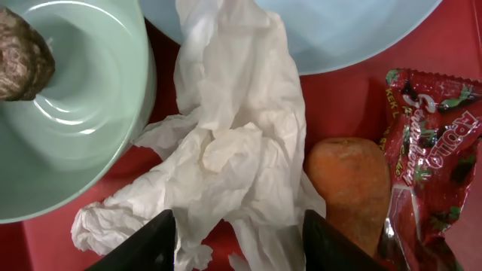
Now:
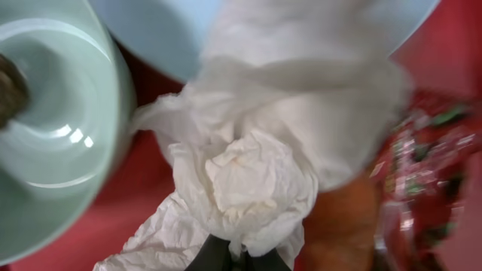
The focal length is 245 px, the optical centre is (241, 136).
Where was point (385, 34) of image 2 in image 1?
[400, 21]
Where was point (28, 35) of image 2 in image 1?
[57, 12]
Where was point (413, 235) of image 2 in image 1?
[423, 221]
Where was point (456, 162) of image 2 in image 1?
[466, 148]
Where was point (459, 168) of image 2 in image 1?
[470, 155]
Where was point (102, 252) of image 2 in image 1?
hidden
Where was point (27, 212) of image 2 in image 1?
[44, 184]
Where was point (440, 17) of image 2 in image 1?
[451, 10]
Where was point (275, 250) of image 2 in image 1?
on the gripper
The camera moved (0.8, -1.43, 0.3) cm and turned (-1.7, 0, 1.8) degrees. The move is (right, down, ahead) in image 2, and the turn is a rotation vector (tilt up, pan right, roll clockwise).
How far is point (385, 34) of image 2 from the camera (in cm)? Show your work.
Same point in image 1: (400, 21)
Lens distortion: small
Without the rotation = (400, 21) rotated by (1.7, 0, -1.8) degrees = (399, 7)
Shift in y = 7 − 34 = -27 px
Pixels from centre = 7 − 136 = -129 px
Depth = (focal length × move down − pixels from centre × move ahead) ÷ shift = (245 × (-1.43) − (-129) × 0.3) ÷ (-27) = (-350.35 − (-38.7)) ÷ (-27) = -311.65 ÷ (-27) = 11.5 cm
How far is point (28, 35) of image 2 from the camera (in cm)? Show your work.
Same point in image 1: (57, 12)
Lens distortion: small
Without the rotation = (57, 12) rotated by (1.7, 0, -1.8) degrees = (50, 9)
Shift in y = 9 − 35 = -26 px
Pixels from centre = 9 − 136 = -127 px
Depth = (focal length × move down − pixels from centre × move ahead) ÷ shift = (245 × (-1.43) − (-127) × 0.3) ÷ (-26) = (-350.35 − (-38.1)) ÷ (-26) = -312.25 ÷ (-26) = 12.0 cm
